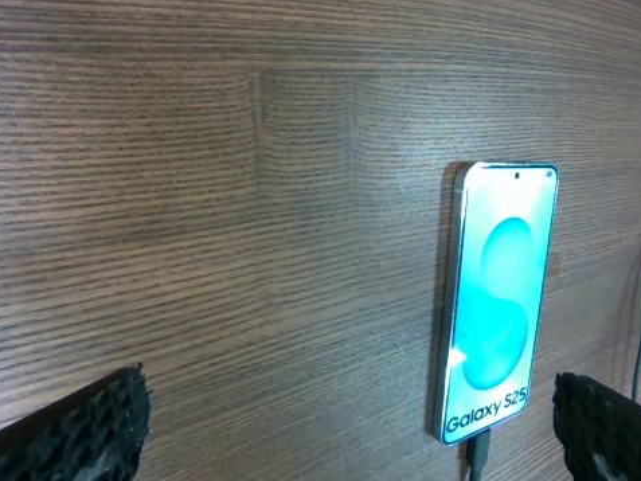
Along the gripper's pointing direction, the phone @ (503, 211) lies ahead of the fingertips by twelve centimetres.
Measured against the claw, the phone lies right.
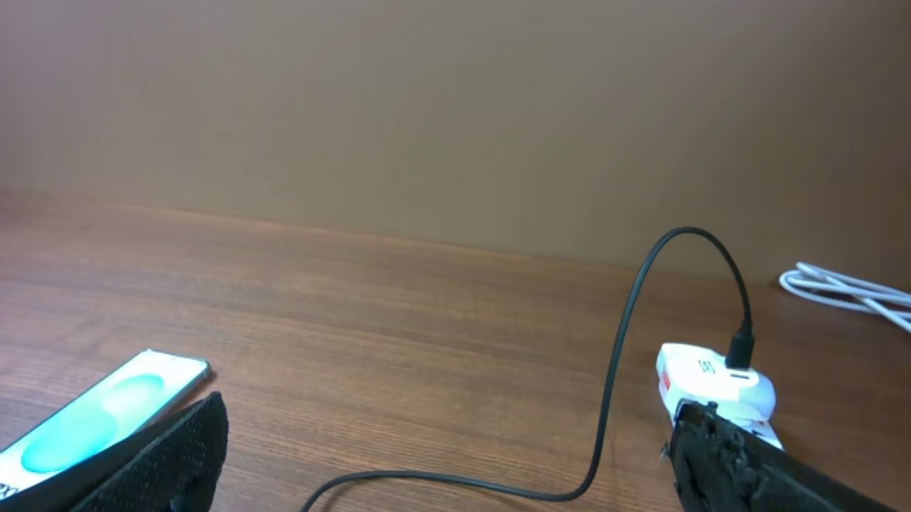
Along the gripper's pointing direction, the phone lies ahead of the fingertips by nineteen centimetres.
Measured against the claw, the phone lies left.
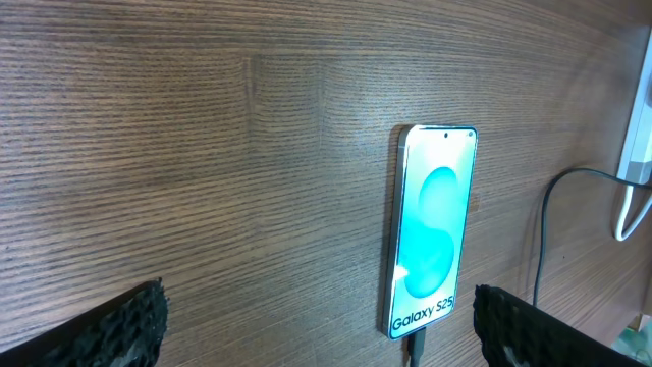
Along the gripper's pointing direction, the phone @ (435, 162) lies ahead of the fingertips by twelve centimetres.
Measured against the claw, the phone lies right.
